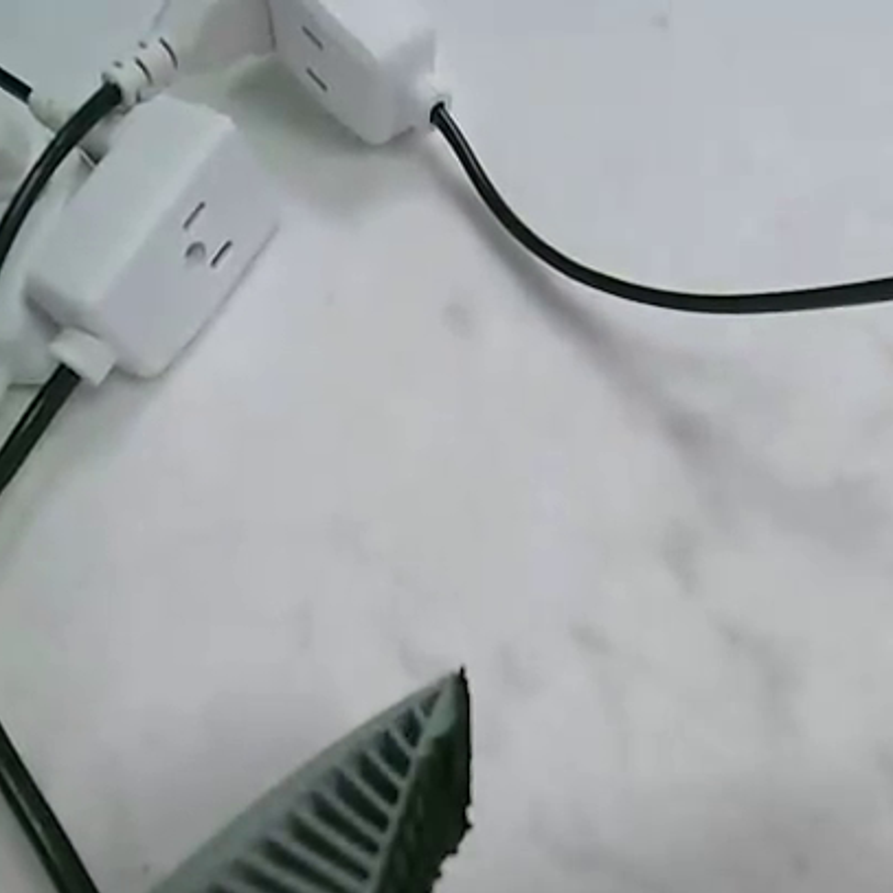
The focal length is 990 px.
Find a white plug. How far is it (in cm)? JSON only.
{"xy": [165, 229], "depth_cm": 18.8}
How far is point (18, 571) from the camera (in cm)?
18.6
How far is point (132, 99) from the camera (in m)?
0.190
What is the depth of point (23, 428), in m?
0.188
